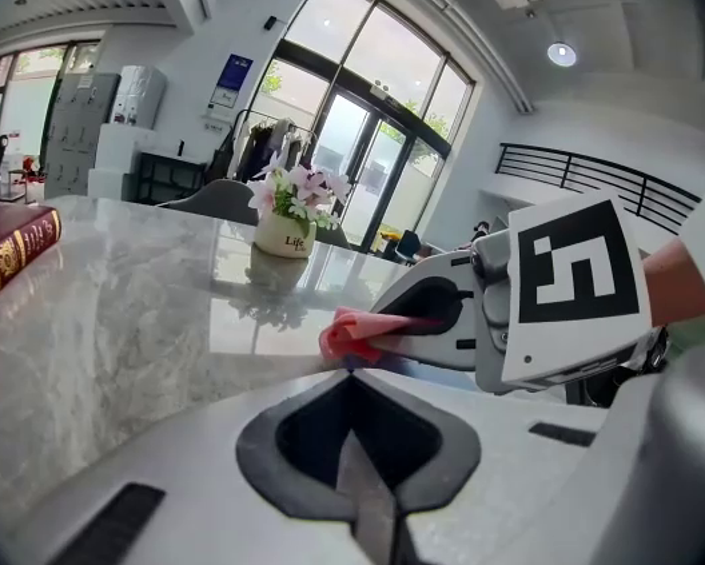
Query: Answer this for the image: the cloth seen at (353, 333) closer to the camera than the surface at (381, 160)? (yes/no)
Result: Yes
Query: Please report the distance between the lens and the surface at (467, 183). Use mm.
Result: 3533 mm
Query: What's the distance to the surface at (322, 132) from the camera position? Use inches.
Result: 100.6 in
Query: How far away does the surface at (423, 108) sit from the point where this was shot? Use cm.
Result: 282.5 cm
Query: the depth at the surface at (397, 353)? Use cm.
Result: 15.6 cm
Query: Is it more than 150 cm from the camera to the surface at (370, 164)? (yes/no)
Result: Yes
